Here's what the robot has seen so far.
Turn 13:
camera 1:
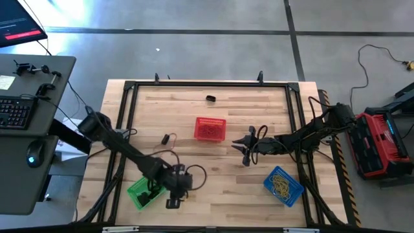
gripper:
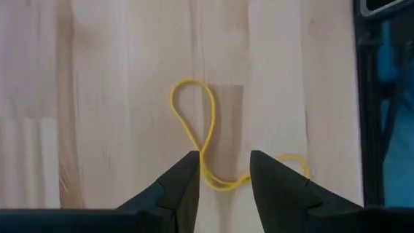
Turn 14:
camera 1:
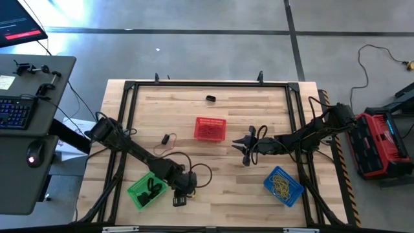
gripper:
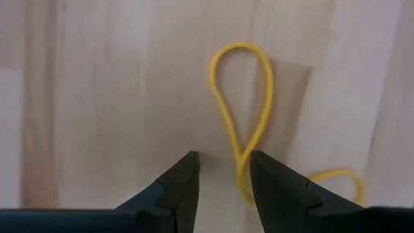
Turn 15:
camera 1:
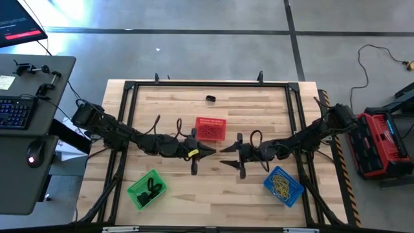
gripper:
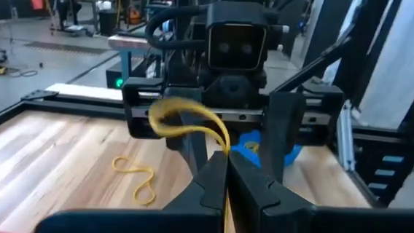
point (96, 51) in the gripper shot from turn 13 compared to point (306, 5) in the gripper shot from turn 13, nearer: Point (96, 51) in the gripper shot from turn 13.
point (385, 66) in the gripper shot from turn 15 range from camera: 98.8 in.
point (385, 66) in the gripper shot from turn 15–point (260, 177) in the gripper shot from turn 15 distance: 123.2 in.
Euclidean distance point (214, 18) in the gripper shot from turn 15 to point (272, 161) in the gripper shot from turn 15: 4.3 in.
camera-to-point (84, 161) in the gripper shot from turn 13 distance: 5.9 in.
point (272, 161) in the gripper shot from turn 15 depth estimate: 5.9 in.
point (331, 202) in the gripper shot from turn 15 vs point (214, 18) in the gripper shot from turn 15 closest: Point (214, 18) in the gripper shot from turn 15.
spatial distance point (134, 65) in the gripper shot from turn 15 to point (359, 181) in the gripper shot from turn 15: 68.3 in.
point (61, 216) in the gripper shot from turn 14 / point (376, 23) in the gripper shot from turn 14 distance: 6.1 in.
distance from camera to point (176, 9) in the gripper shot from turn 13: 6.5 in.
